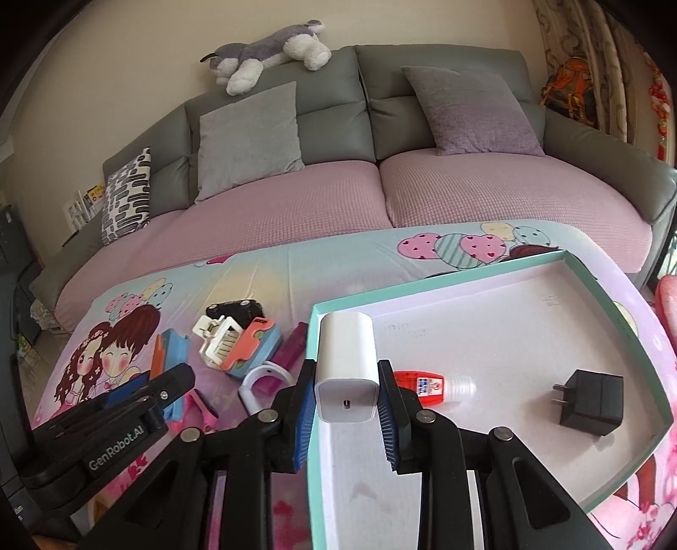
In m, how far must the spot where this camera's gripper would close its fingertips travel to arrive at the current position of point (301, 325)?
0.129

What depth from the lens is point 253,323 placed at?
25.6cm

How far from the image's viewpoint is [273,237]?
0.453 metres

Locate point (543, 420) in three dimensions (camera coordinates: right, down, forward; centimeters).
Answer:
(14.9, 9.0, 13.4)

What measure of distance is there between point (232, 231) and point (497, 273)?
49.3 centimetres

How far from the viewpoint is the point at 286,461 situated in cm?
6.4

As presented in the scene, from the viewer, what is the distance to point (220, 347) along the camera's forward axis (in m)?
0.237

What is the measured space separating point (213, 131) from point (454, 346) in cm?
98.4

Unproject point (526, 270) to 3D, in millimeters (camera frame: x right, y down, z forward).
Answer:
(192, -30, 223)

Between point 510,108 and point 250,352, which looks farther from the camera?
point 510,108

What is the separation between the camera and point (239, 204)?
60.5 centimetres

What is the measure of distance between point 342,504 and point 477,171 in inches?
25.11

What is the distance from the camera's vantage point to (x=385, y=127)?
753mm

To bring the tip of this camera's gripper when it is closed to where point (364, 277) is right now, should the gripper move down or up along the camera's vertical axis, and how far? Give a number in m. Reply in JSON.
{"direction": "up", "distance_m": 0.061}

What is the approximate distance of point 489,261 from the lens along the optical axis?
0.892 ft

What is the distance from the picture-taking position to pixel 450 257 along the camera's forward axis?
0.290 meters

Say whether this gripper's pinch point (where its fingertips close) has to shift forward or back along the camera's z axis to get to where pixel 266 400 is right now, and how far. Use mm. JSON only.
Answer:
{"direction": "forward", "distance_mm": 78}

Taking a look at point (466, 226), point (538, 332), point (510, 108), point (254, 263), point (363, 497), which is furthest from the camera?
point (510, 108)

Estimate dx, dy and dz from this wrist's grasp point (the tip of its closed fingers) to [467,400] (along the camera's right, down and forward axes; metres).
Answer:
(0.091, 0.039, 0.038)

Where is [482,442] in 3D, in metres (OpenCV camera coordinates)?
(0.044, 0.046, 0.065)

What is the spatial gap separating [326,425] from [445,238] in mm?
268

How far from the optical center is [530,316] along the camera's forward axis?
0.200m

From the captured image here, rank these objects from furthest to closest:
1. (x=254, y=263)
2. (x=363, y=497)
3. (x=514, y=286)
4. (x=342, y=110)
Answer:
(x=342, y=110)
(x=254, y=263)
(x=514, y=286)
(x=363, y=497)

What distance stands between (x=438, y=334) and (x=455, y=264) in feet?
0.350

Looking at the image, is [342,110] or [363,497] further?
[342,110]

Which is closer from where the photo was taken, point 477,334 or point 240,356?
point 477,334

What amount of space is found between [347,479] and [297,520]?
0.049 meters
